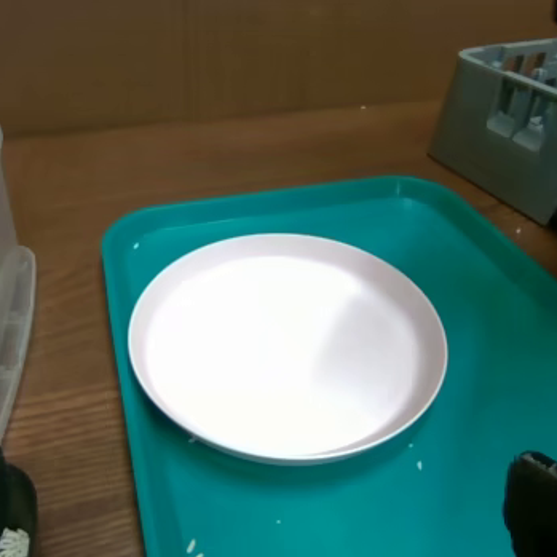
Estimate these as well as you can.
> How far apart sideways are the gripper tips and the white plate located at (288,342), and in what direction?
1.8 cm to the right
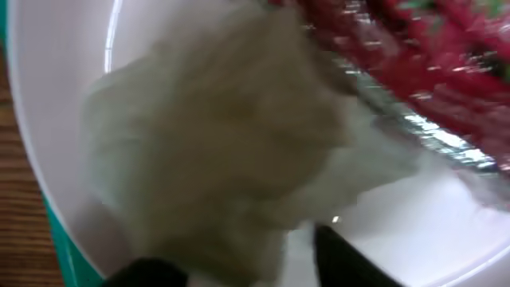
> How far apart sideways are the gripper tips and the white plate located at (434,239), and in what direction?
6.8 cm to the right
